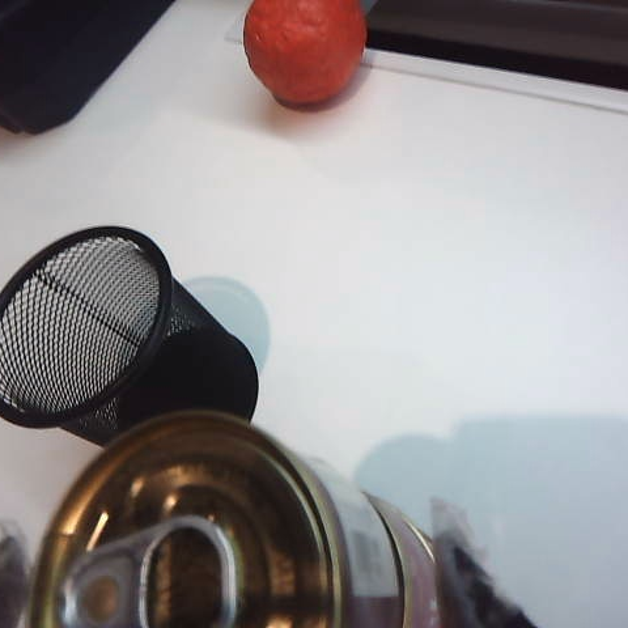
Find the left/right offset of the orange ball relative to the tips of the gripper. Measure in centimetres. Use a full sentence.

The sideways correction needed to align the end effector with the orange ball is 1.4 cm right.

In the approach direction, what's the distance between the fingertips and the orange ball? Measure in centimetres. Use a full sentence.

Along the tool axis, the orange ball sits beyond the tool tip by 30.8 cm.

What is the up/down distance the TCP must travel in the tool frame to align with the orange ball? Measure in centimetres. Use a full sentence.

In the wrist camera image, the vertical offset of the orange ball from the gripper's pointing line is 3.4 cm up.

